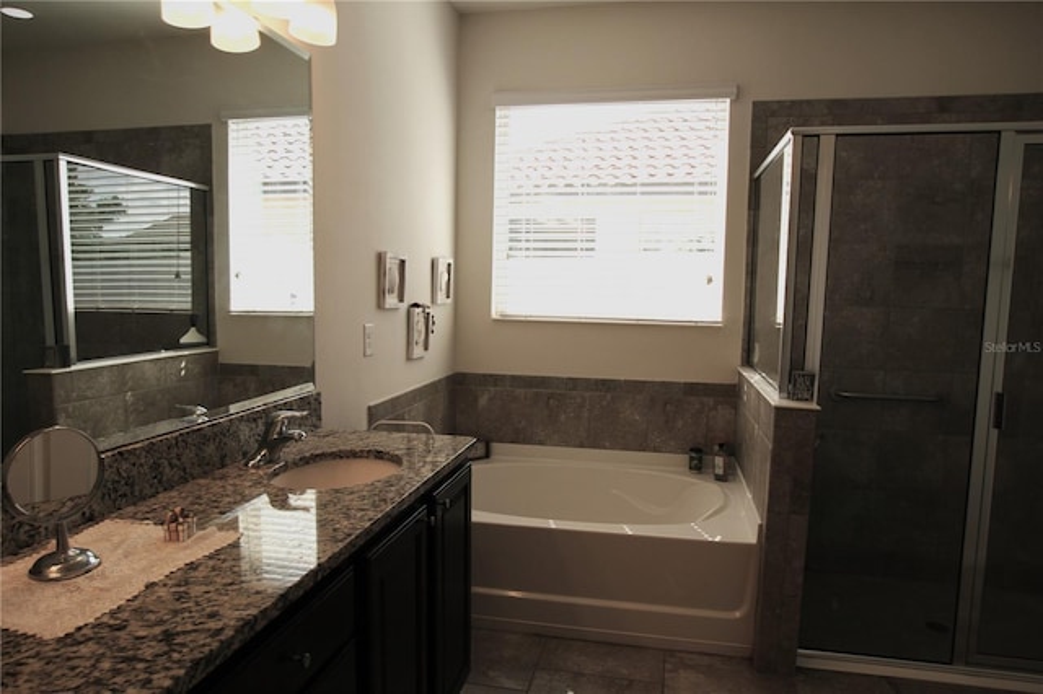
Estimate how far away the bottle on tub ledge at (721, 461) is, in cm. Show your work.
Edges: (722, 442), (722, 481)
Actual span: about 19.8 cm
Apparent span = 481 - 442 = 39 px
Focal length: about 620 px
Depth = focal length * actual span / apparent span = 620 * 19.8 / 39 = 314.8 cm
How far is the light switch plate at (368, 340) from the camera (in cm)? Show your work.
Edges: (368, 323), (368, 357)
Actual span: about 12.8 cm
Apparent span = 357 - 323 = 34 px
Depth = focal length * actual span / apparent span = 620 * 12.8 / 34 = 233.4 cm
